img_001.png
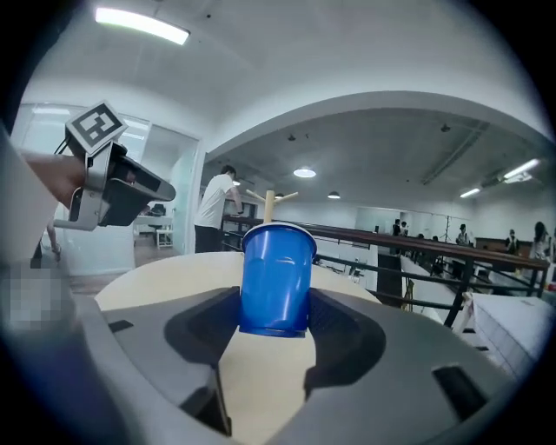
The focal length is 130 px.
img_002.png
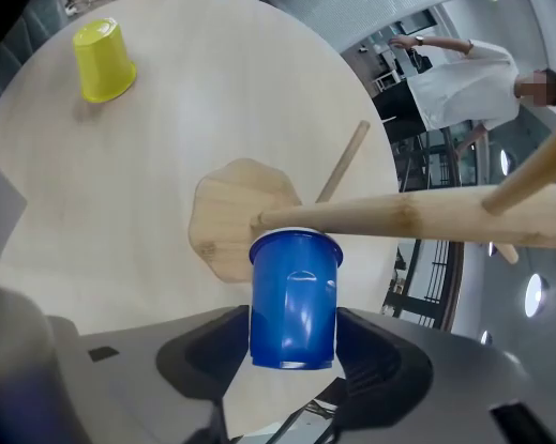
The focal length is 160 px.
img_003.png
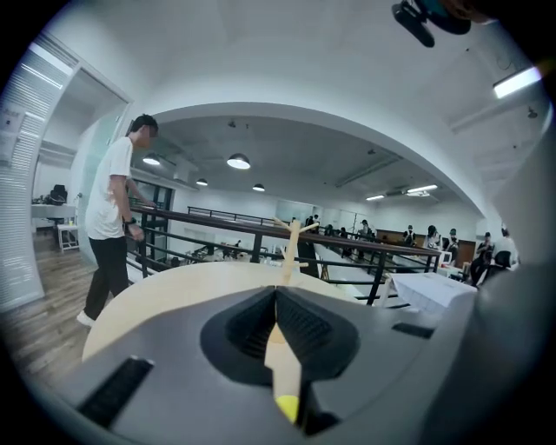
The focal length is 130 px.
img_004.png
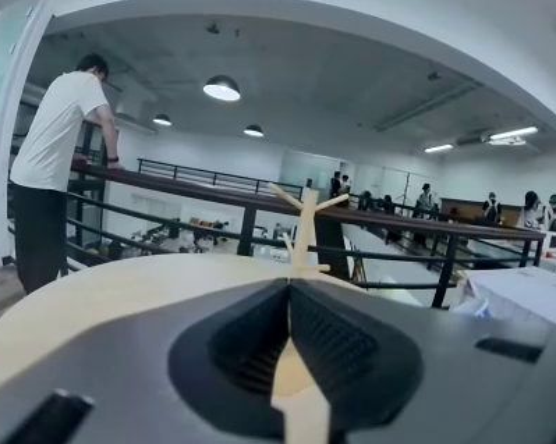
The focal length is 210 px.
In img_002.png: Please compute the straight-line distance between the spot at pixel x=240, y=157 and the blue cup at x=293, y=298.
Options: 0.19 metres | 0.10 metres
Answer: 0.19 metres
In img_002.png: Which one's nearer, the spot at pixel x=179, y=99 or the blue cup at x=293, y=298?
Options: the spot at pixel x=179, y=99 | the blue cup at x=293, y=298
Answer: the blue cup at x=293, y=298
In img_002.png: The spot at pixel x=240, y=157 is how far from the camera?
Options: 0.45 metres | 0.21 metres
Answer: 0.21 metres
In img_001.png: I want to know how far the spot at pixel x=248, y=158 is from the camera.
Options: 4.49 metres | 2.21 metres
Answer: 4.49 metres
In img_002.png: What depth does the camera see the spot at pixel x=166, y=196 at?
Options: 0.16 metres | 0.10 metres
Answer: 0.16 metres
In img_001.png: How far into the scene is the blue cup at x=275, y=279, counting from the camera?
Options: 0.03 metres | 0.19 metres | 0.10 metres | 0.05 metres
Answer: 0.10 metres
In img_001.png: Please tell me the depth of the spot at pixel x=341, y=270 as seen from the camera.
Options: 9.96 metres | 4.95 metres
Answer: 4.95 metres
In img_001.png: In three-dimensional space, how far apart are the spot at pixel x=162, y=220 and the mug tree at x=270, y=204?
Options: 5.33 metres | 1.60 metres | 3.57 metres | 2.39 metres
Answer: 3.57 metres
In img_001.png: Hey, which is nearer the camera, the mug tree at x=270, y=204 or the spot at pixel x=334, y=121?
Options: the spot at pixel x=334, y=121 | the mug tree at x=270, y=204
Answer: the mug tree at x=270, y=204
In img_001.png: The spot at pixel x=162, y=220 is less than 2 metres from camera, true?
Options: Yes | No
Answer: No
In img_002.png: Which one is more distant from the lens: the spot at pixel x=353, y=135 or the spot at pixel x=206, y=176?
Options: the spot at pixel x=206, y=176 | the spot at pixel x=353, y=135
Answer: the spot at pixel x=353, y=135
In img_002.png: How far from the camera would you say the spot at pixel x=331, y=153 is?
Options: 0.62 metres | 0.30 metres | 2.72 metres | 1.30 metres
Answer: 0.30 metres
